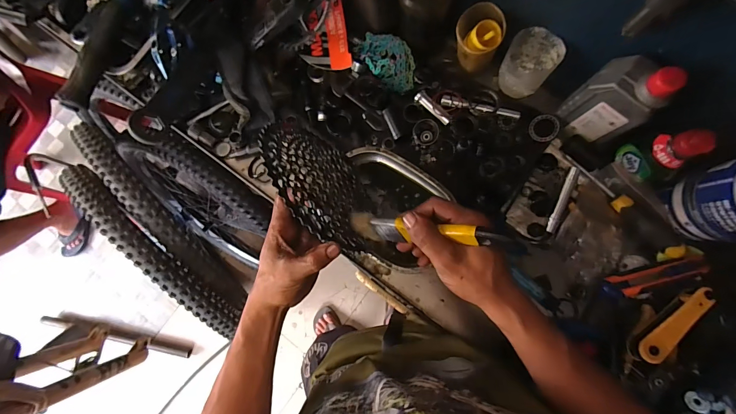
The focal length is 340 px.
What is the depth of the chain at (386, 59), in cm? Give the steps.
Opposite edges: (365, 35), (414, 80)
Physical size ≈ 11.2 cm
Size in pixels = √((414 - 365)² + (80 - 35)²) = 67 px
Distance from the camera = focal length × physical size / size in pixels = 340 × 11.2 / 67 = 56.8 cm
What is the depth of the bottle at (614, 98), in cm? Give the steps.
Opposite edges: (566, 135), (656, 64)
Physical size ≈ 15.6 cm
Size in pixels = √((656 - 566)² + (135 - 64)²) = 115 px
Distance from the camera = focal length × physical size / size in pixels = 340 × 15.6 / 115 = 46.1 cm
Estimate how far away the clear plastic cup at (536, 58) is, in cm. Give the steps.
Opposite edges: (552, 33), (501, 91)
Physical size ≈ 11.7 cm
Size in pixels = √((552 - 501)² + (91 - 33)²) = 77 px
Distance from the camera = focal length × physical size / size in pixels = 340 × 11.7 / 77 = 51.7 cm
